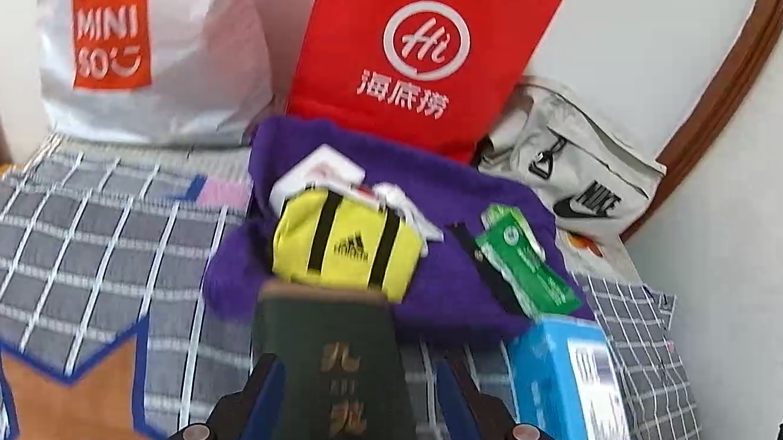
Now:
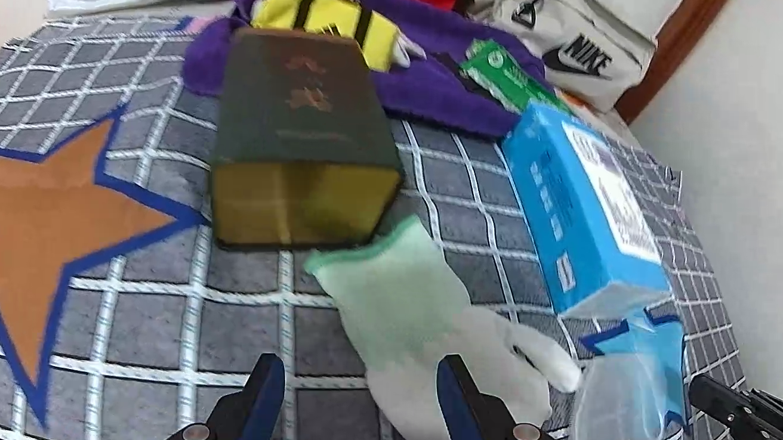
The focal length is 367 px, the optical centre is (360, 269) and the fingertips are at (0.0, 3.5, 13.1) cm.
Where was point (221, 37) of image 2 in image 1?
[243, 262]
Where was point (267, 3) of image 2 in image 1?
[289, 210]
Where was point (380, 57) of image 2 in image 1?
[402, 282]
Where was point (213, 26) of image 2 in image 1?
[232, 241]
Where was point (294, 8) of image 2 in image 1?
[316, 215]
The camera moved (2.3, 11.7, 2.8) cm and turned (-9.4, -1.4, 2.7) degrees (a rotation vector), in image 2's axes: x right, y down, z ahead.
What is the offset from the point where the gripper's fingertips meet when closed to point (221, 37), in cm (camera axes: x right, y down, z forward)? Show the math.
In image 1: (243, 262)
Lens distortion: too large to triangulate
Estimated depth ≈ 19.7 cm
Right of the camera ≈ -9.3 cm
Down from the camera ≈ -15.6 cm
Offset = (right, down, depth) - fingertips = (-9.3, -15.6, 19.7) - (0.0, 3.5, 13.1) = (-9.3, -19.1, 6.6) cm
Would the fingertips close on that exact spot? no
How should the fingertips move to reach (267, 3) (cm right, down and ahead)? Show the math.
In image 1: (289, 210)
Lens distortion: too large to triangulate
Estimated depth ≈ 21.2 cm
Right of the camera ≈ -6.8 cm
Down from the camera ≈ -19.6 cm
Offset = (right, down, depth) - fingertips = (-6.8, -19.6, 21.2) - (0.0, 3.5, 13.1) = (-6.8, -23.1, 8.1) cm
Would the fingertips close on that exact spot? no
